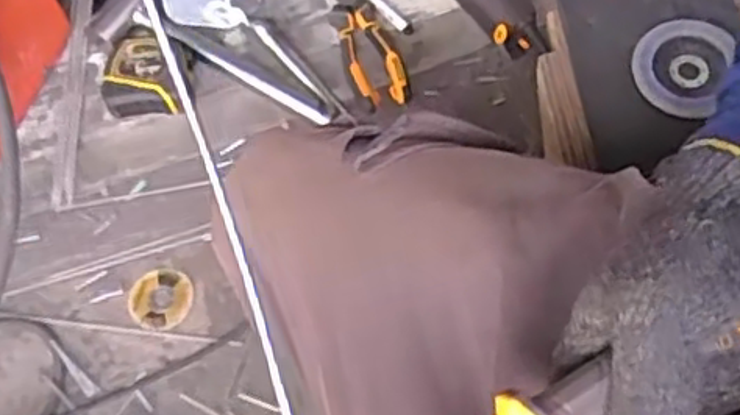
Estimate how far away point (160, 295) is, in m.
0.918
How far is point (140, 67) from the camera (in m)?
0.872
